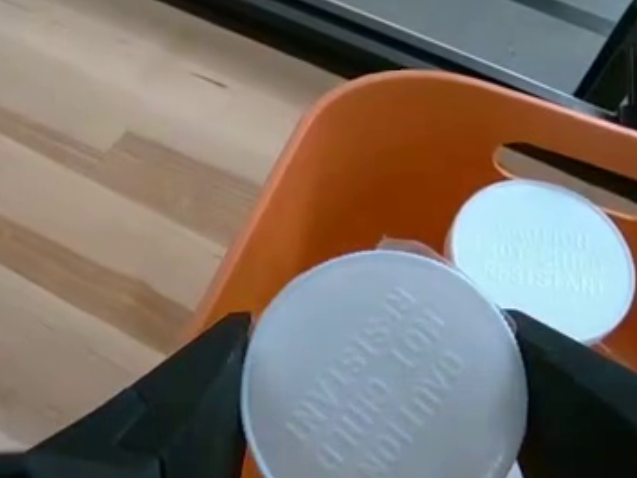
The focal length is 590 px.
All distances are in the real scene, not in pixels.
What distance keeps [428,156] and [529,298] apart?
0.165ft

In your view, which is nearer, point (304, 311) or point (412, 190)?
point (304, 311)

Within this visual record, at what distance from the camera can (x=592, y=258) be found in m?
0.155

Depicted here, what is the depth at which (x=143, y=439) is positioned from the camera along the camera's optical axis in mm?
62

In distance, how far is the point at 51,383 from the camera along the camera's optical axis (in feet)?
0.623

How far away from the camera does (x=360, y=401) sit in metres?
0.090

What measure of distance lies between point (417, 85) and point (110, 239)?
0.127 metres

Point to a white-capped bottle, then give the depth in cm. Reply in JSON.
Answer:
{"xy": [385, 397], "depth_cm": 8.9}

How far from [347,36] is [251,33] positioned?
1.83 inches

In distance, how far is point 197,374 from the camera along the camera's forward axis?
80 millimetres

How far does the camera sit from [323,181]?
16.5 centimetres

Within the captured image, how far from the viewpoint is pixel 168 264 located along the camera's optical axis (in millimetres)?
214

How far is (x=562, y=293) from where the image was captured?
0.493 feet

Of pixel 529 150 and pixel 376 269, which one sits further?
pixel 529 150

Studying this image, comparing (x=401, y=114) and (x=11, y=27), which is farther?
(x=11, y=27)

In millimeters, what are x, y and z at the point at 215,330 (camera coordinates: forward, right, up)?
(97, -17, -15)

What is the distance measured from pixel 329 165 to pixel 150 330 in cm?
8.9

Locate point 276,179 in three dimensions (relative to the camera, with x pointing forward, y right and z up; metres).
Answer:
(0.140, -0.010, 0.014)
